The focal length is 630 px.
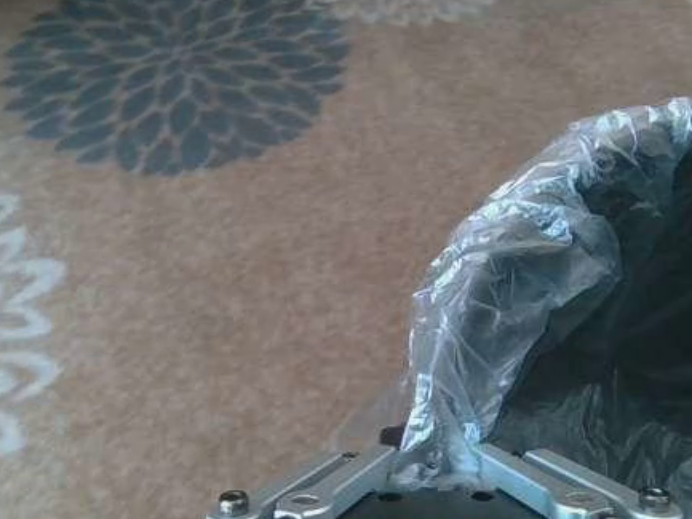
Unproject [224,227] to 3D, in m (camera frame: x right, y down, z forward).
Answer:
(-0.111, -0.029, 0.590)

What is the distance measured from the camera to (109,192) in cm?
61.3

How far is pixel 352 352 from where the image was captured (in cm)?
51.5

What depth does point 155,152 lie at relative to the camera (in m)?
0.65

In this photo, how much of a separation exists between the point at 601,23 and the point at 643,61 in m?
0.08

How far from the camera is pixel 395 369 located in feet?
1.66

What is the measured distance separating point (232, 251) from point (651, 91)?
0.51 meters

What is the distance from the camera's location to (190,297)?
1.788 feet

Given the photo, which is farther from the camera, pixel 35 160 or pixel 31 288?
pixel 35 160

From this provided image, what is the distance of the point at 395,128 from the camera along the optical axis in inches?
26.36

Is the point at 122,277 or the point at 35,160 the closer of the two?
the point at 122,277

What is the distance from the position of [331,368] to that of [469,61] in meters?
0.42

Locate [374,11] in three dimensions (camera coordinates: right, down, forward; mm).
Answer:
(37, -304, 789)

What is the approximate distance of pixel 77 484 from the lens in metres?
0.45

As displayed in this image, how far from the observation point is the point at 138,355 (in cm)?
51.3

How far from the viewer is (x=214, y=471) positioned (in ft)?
1.50

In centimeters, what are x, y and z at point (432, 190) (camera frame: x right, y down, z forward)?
(8.5, -6.7, 61.8)

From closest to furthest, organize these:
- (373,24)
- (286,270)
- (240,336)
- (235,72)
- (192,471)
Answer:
(192,471) → (240,336) → (286,270) → (235,72) → (373,24)

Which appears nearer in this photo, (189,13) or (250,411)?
(250,411)

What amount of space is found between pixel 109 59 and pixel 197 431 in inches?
18.06

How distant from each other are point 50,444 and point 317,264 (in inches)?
9.92

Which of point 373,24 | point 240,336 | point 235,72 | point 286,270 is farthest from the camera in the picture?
point 373,24

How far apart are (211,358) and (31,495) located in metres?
0.16
